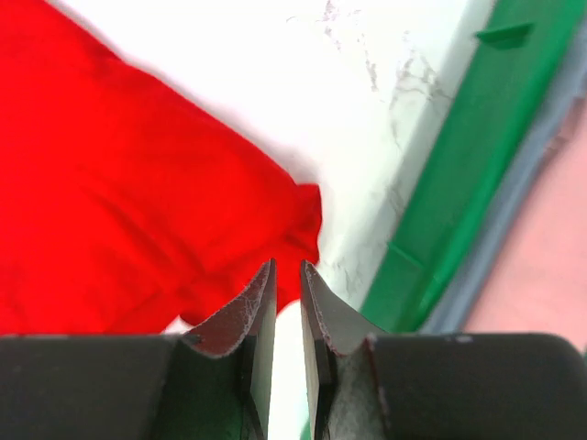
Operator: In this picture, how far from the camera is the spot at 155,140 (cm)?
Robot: I'd estimate 17.0 cm.
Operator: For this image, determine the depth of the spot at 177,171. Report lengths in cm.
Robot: It's about 17.7 cm away.
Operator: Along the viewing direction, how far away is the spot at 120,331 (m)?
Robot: Close to 0.194 m.
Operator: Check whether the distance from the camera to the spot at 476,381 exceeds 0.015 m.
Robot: yes
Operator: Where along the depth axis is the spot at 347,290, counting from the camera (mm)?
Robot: The spot at 347,290 sits about 235 mm away.
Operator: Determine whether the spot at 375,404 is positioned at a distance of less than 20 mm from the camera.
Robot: no
